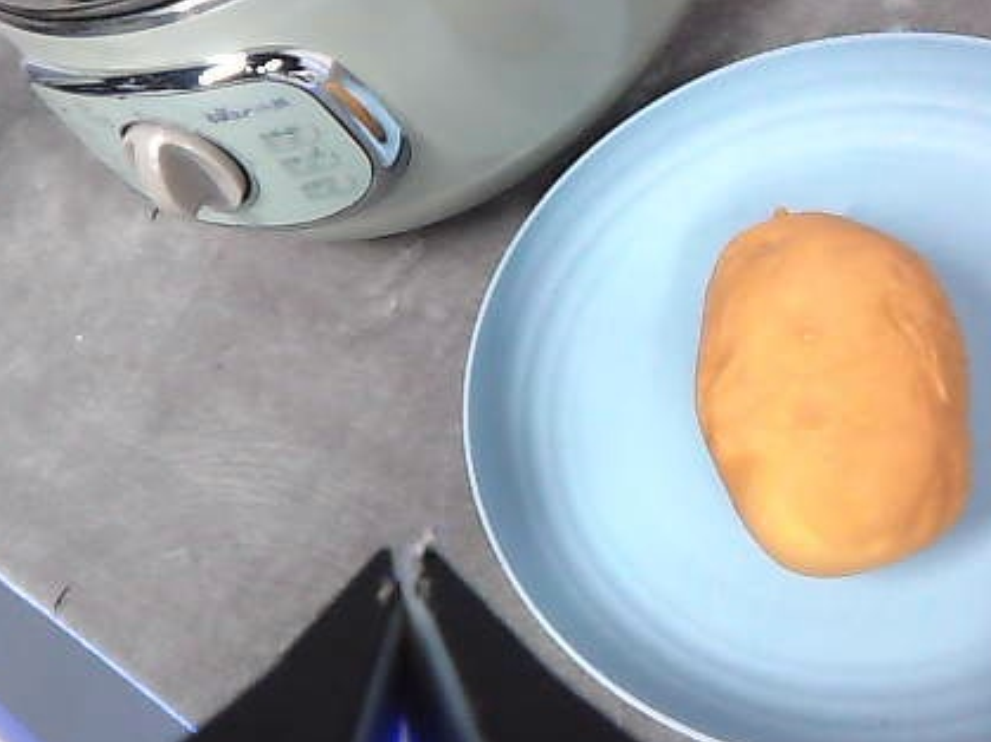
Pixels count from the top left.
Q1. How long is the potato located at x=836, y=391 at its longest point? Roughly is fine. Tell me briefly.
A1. Best guess, 9 centimetres.

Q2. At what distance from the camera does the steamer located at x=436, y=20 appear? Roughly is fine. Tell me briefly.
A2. The camera is 28 centimetres from the steamer located at x=436, y=20.

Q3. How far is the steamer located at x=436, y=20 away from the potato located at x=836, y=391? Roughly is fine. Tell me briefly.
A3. 14 centimetres or so.

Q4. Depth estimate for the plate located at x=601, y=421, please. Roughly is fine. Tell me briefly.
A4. Depth: 32 centimetres.

